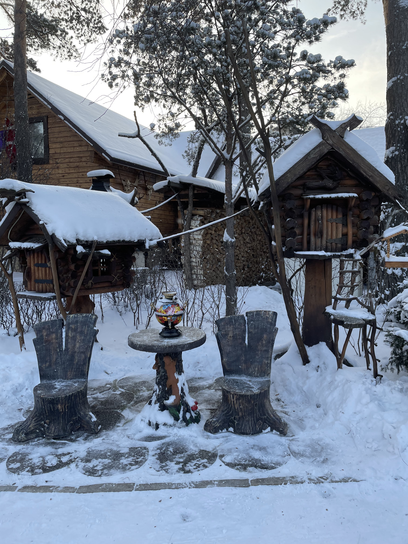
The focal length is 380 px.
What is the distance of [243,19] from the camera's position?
3.68m

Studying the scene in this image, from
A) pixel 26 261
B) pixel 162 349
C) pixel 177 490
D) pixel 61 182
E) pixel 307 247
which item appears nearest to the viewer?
pixel 177 490

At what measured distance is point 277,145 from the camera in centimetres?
855

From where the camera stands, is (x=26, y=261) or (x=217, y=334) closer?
(x=217, y=334)

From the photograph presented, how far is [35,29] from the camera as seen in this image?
30.9ft

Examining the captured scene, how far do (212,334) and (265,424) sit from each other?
10.3ft

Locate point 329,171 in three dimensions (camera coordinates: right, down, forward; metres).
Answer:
(1.47, -1.18, 4.46)

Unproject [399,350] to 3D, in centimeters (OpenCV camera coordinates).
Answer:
(206, 83, 402)

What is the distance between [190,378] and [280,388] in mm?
1315

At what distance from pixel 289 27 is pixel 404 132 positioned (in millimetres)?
2781

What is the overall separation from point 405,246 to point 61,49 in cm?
930

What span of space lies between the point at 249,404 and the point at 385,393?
1.33m

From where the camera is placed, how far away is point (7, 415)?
421 cm

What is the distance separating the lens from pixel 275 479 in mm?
2971

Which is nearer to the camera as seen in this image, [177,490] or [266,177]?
[177,490]

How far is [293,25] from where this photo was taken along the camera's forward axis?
559cm

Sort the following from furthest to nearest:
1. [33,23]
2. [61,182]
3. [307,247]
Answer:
[61,182], [33,23], [307,247]

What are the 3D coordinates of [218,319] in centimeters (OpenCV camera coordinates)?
(16, 51, 408)

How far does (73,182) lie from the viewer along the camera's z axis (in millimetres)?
11211

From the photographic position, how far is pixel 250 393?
3533 millimetres

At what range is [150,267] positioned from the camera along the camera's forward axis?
335 inches

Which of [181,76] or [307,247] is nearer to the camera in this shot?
[307,247]

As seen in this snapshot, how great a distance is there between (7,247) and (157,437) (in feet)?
12.6
